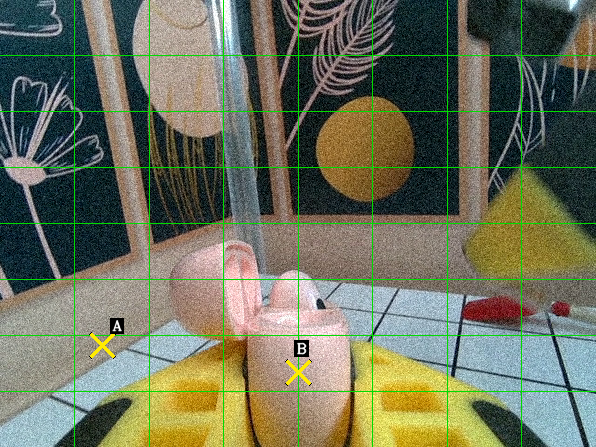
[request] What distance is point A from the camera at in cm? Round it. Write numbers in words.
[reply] fifty centimetres
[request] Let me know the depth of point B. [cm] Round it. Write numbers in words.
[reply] six centimetres
